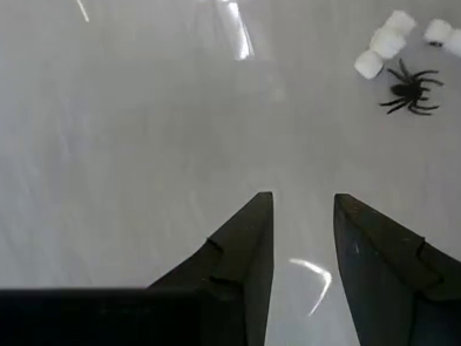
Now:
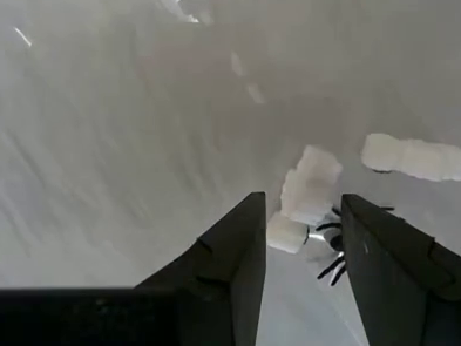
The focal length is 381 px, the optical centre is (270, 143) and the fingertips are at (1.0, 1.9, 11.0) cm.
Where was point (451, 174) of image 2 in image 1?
out of view
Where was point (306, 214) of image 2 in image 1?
[387, 46]
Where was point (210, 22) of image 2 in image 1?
out of view
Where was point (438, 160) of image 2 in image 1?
out of view
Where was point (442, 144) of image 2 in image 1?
out of view
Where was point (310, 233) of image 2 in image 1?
[384, 68]
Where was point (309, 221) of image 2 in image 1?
[387, 52]
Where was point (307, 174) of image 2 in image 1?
[393, 22]
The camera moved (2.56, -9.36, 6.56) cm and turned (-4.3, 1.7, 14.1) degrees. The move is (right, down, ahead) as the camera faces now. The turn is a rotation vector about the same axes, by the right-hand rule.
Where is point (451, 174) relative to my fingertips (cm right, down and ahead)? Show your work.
Same point in image 1: out of view, so can't triangulate
Depth ~ 12.5 cm
Right of the camera = (x - centre x) * depth / focal length = (451 - 270) * 12.5 / 381 = 5.9 cm
Down from the camera = (y - centre y) * depth / focal length = (174 - 143) * 12.5 / 381 = 1.0 cm
From the fingertips = (right, down, depth) - fingertips = (5.9, 1.0, 12.5) - (1.0, 1.9, 11.0) = (4.9, -0.9, 1.5) cm
Between the fingers? no
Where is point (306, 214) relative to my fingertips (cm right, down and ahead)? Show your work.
Same point in image 1: (387, 46)
Lens distortion: small
Corrected for the turn = (387, 46) rotated by (4.3, -1.7, -14.1) degrees = (347, -9)
Shift in y = -9 - 214 = -223 px
Pixels from centre = -9 - 143 = -152 px
Depth = (focal length * move down - pixels from centre * move ahead) / shift = (381 * (-9.36) - (-152) * 6.56) / (-223) = (-3566.16 - (-997.12)) / (-223) = -2569.04 / (-223) = 11.5 cm
Right of the camera = (x - centre x) * depth / focal length = (306 - 270) * 11.5 / 381 = 1.1 cm
Down from the camera = (y - centre y) * depth / focal length = (214 - 143) * 11.5 / 381 = 2.1 cm
From the fingertips = (right, down, depth) - fingertips = (1.1, 2.1, 11.5) - (1.0, 1.9, 11.0) = (0.1, 0.2, 0.5) cm
Between the fingers? yes
